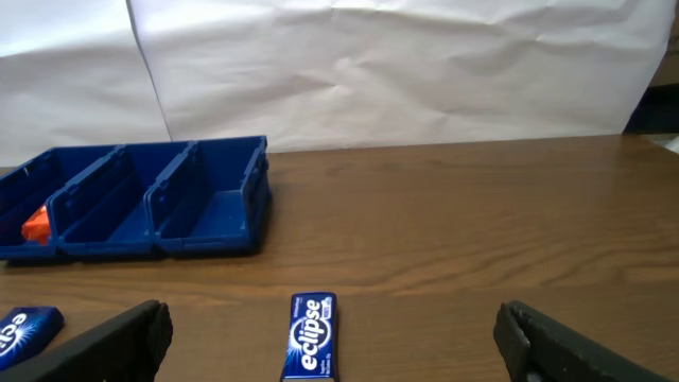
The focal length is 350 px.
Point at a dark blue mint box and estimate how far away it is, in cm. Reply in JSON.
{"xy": [312, 334], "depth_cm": 26.5}
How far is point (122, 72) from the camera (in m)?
0.544
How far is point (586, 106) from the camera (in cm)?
60.6
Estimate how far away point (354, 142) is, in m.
0.622
